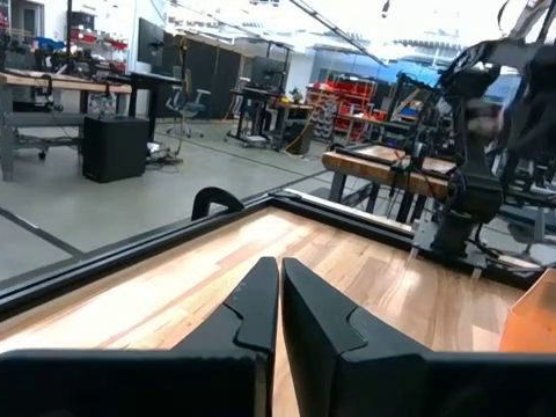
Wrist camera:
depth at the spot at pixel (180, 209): 302.4 centimeters.
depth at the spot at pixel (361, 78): 533.7 centimeters.
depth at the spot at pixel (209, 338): 6.1 centimeters.
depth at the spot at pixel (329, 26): 531.5 centimeters.
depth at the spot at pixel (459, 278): 65.4 centimeters.
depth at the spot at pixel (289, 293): 8.6 centimeters.
